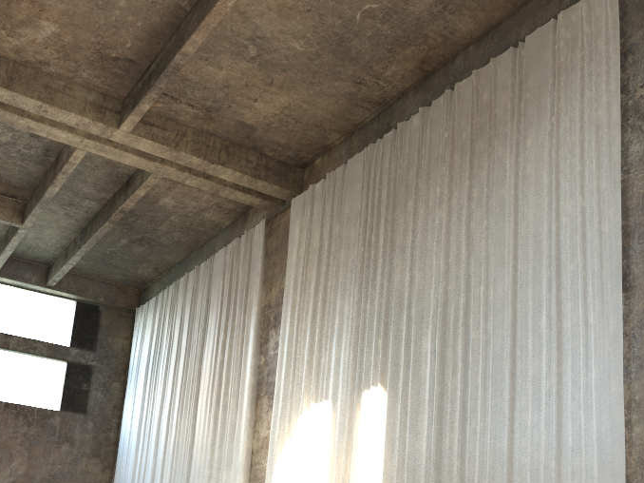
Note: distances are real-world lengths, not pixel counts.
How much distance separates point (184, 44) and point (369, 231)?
12.6 ft

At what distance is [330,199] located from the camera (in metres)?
15.0

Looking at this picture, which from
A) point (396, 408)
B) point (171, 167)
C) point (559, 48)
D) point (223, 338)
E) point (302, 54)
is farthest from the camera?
point (223, 338)

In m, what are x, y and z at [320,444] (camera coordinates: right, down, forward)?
(-0.03, 3.21, 13.02)

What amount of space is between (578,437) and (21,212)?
47.0 ft

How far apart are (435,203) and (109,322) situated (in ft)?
45.8

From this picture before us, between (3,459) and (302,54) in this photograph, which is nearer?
(302,54)

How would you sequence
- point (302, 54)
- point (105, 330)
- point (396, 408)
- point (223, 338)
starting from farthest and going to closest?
1. point (105, 330)
2. point (223, 338)
3. point (302, 54)
4. point (396, 408)

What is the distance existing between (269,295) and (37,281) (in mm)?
8837

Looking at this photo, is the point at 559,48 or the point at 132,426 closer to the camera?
the point at 559,48

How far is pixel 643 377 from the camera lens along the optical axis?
832cm

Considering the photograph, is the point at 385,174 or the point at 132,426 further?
the point at 132,426

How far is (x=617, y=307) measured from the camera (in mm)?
8722

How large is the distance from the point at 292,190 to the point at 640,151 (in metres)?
8.18

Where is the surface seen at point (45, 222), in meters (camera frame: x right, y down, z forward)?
(-6.46, -0.41, 20.11)

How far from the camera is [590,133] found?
32.4ft

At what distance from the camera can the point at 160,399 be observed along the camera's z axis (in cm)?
1979

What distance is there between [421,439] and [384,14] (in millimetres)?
5980

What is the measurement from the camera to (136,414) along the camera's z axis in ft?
69.7

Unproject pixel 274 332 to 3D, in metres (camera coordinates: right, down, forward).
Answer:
(-0.90, 1.72, 15.93)

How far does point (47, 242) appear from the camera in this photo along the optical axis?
21.3 m

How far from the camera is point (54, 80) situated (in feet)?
47.7

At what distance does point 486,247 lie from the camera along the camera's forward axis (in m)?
10.9
